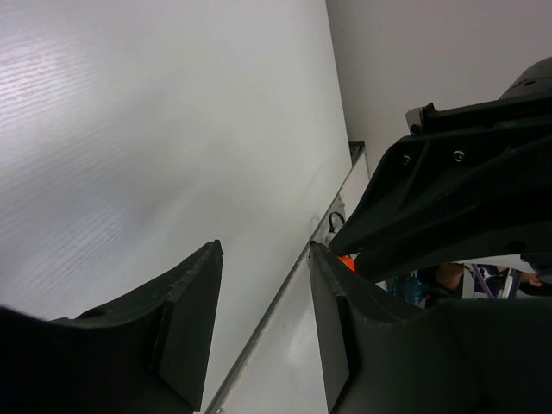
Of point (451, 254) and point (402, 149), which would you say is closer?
point (451, 254)

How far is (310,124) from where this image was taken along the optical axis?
63.1 cm

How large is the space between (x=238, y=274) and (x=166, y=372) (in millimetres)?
385

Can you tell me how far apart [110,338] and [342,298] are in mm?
52

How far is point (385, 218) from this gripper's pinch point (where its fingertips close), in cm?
6.2

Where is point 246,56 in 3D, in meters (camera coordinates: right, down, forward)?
(-0.044, -0.201, 0.448)

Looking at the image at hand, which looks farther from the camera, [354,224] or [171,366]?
[354,224]

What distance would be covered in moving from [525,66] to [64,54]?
0.755m

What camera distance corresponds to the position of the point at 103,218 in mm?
286

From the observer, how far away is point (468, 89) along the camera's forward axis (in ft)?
2.300

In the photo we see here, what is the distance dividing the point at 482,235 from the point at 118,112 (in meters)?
0.289

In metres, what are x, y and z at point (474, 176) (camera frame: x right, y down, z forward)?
(0.086, -0.014, 0.148)

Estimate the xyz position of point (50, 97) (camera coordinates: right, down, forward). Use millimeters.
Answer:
(-169, -81, 246)

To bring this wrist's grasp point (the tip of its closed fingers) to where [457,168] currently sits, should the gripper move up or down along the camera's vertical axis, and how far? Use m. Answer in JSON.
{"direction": "up", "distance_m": 0.039}

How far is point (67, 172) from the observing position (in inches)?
10.20

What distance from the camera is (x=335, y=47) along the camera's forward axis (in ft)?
2.506

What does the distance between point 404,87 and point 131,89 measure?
634mm

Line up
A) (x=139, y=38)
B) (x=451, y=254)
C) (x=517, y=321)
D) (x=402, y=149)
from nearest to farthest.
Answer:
(x=517, y=321)
(x=451, y=254)
(x=402, y=149)
(x=139, y=38)

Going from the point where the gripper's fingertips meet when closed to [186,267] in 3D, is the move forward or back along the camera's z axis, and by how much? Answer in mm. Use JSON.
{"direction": "back", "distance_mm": 40}

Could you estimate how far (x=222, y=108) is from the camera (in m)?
0.413

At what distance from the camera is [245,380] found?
18.80 inches

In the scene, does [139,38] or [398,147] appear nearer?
[398,147]

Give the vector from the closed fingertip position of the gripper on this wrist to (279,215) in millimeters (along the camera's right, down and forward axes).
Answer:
(6, -6, 396)

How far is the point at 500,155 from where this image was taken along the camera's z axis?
0.144 m

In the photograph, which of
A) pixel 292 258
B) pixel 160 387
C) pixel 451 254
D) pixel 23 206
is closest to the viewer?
pixel 160 387

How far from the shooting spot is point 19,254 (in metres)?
0.234

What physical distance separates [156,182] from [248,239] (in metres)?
0.177
